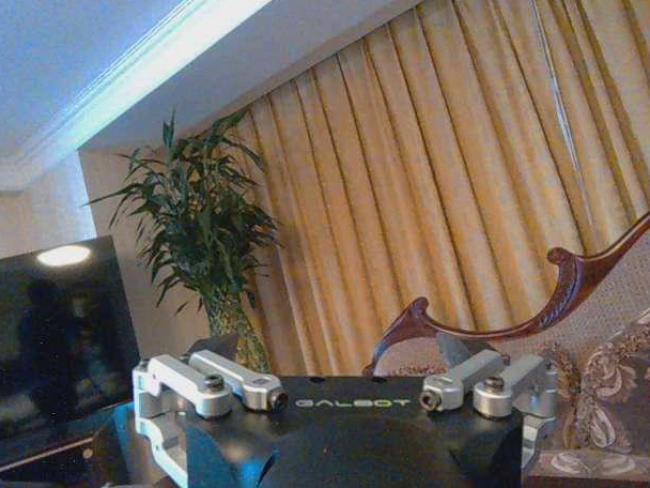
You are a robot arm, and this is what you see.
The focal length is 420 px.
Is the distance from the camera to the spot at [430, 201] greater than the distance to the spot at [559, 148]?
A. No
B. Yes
B
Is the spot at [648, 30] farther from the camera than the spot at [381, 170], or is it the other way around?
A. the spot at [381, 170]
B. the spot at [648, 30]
A
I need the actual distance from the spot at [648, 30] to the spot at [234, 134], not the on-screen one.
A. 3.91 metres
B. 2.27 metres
B
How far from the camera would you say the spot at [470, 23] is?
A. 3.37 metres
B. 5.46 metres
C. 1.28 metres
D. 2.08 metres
D
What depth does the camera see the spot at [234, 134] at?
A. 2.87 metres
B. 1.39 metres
A
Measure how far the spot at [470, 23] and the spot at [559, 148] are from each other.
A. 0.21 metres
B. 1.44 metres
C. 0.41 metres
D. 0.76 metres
D
